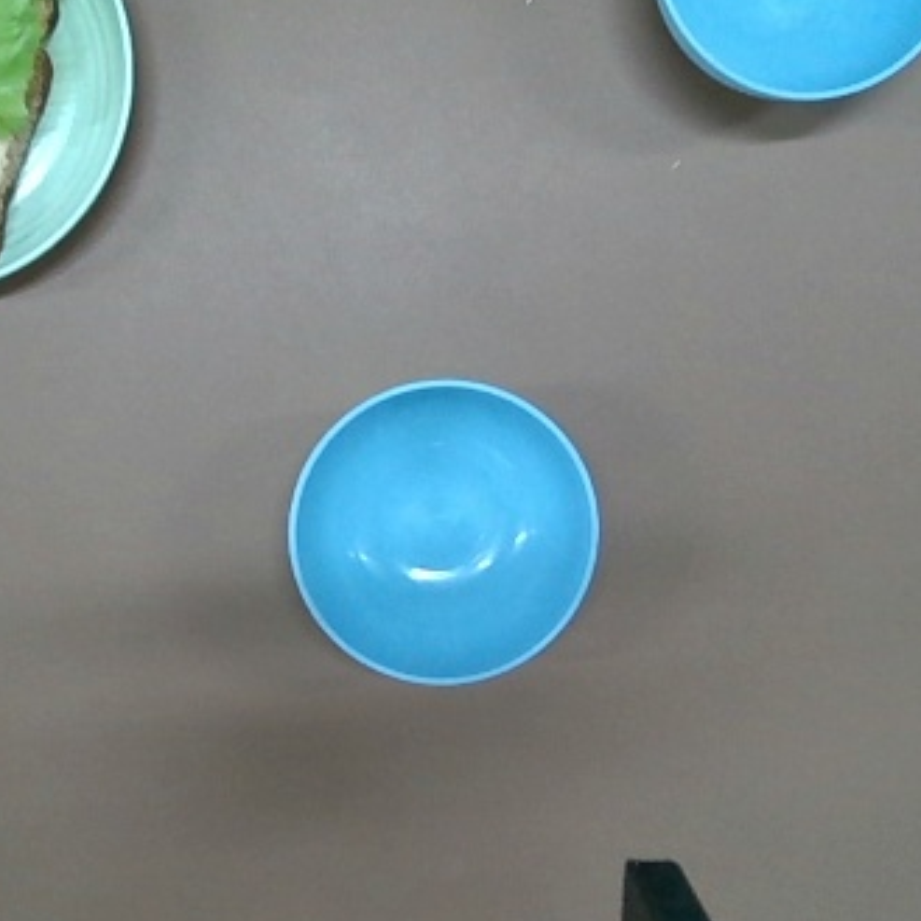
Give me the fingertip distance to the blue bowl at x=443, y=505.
approx. 35.3 cm
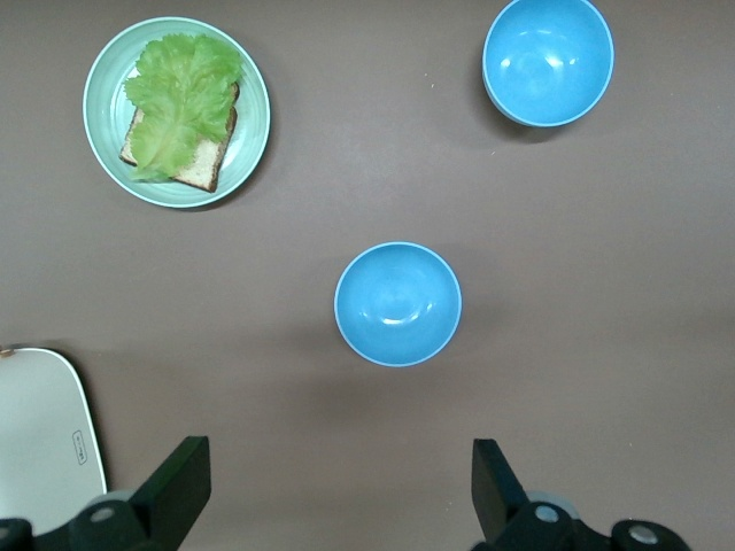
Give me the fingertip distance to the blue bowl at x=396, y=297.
approx. 35.3 cm
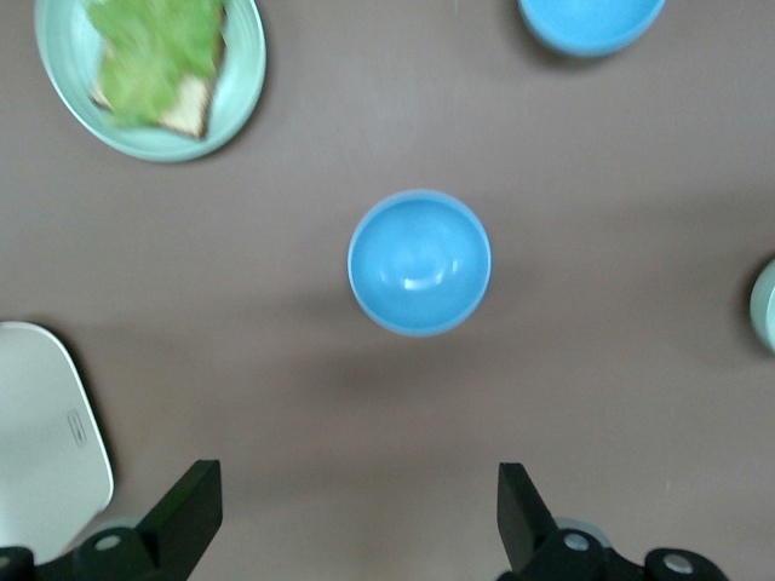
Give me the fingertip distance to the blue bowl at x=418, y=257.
approx. 33.5 cm
